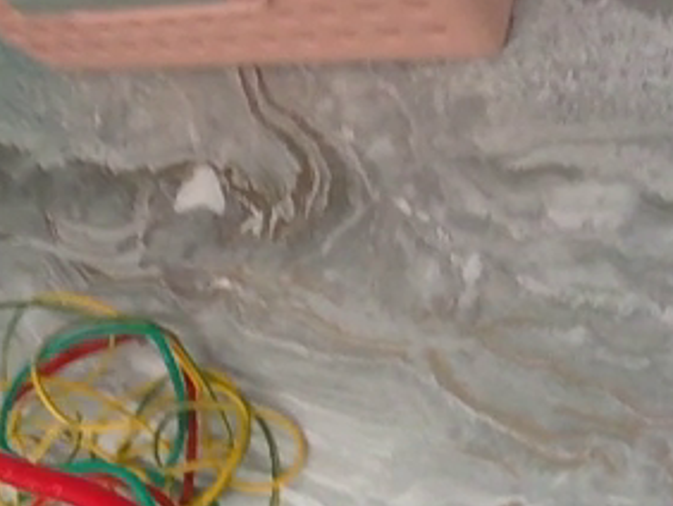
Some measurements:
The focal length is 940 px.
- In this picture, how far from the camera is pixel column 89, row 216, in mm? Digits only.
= 348
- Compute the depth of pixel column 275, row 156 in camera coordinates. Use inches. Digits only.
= 13
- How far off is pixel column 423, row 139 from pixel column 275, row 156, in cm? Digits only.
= 5
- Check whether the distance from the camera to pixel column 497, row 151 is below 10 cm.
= no
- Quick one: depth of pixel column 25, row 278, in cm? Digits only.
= 35
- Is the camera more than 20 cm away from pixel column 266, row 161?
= yes
